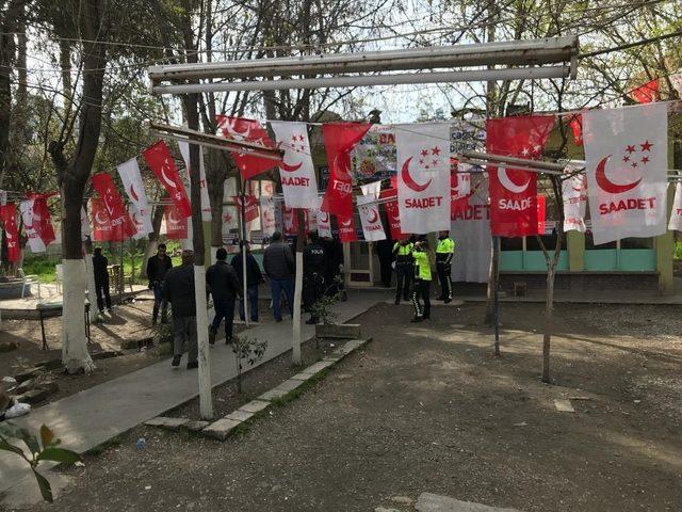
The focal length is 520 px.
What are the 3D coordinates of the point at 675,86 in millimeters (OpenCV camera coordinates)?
(6861, -3469, 10742)

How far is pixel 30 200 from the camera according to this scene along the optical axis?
41.4ft

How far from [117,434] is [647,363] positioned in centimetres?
766

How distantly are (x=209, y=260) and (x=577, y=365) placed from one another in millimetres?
10413

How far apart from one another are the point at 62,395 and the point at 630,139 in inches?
300

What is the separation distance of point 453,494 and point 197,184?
4037 mm

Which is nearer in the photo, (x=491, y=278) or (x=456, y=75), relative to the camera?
(x=456, y=75)

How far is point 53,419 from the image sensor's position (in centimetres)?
605

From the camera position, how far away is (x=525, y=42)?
14.0 ft

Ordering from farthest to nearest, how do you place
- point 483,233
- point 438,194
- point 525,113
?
1. point 483,233
2. point 525,113
3. point 438,194

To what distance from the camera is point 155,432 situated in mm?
5609

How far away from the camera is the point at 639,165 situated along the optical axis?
542 centimetres

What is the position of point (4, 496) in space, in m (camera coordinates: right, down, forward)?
(-2.76, 1.97, 4.29)

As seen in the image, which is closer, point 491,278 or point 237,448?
point 237,448

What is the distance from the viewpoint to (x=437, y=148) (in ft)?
22.4

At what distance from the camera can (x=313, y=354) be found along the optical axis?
8.77 meters

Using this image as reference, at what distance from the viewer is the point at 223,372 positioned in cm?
779

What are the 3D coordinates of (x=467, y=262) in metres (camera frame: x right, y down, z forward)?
(3.59, 0.20, 14.85)

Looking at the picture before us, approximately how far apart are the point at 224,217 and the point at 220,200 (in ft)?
13.8

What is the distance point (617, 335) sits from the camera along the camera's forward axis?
10203 millimetres

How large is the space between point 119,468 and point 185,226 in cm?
941

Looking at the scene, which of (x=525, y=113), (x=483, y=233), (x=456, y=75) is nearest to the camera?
(x=456, y=75)

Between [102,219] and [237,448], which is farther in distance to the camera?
[102,219]
